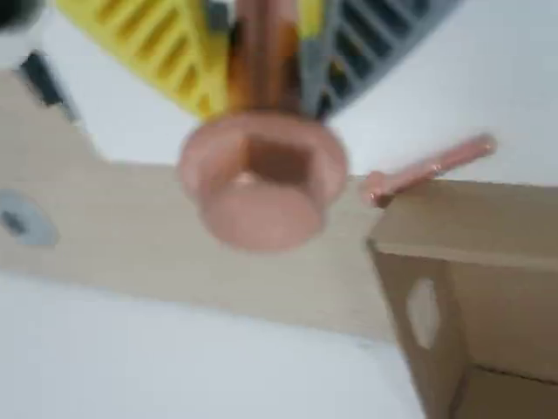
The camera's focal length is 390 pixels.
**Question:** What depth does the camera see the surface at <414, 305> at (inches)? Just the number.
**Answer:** 16.1

